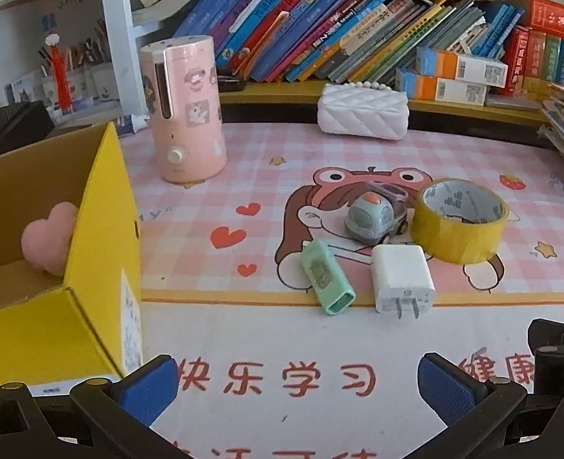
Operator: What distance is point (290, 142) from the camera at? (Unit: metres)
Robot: 0.523
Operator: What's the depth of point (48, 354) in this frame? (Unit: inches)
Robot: 6.4
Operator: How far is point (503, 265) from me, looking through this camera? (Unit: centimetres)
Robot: 31.5
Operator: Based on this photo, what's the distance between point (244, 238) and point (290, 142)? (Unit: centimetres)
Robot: 21.2
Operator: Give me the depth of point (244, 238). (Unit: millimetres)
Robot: 358
